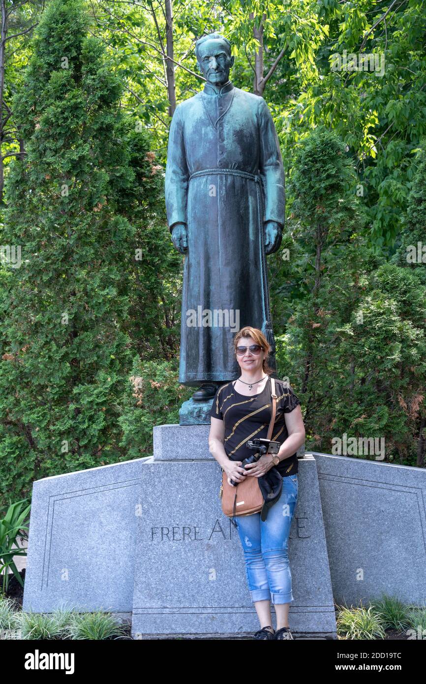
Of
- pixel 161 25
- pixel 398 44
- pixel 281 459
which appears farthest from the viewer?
pixel 161 25

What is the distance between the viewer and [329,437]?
7258 mm

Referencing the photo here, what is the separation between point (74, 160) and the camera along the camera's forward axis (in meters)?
8.13

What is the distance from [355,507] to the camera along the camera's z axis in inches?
203

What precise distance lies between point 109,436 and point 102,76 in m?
4.25

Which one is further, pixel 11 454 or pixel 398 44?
pixel 398 44

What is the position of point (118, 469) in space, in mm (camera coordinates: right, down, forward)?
(-727, 980, 5348)

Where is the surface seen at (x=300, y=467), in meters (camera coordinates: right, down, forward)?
(0.60, 0.86, 4.81)

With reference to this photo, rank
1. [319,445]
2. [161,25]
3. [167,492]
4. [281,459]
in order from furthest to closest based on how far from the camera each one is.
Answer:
[161,25]
[319,445]
[167,492]
[281,459]

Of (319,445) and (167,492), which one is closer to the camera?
(167,492)

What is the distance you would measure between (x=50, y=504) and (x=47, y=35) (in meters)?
5.75

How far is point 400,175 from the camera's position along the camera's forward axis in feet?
35.0

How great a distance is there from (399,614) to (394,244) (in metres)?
7.78

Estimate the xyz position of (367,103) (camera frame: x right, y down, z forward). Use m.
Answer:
(2.34, -3.62, 10.58)

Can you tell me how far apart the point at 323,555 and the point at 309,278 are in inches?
155

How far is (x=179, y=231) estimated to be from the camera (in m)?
5.43

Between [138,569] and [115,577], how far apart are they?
1.92 feet

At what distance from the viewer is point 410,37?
33.1 feet

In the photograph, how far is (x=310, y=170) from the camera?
24.8 feet

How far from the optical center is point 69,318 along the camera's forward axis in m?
8.01

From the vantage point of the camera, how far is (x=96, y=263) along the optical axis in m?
8.34

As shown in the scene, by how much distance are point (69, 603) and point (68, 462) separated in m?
2.63

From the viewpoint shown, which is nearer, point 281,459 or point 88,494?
point 281,459
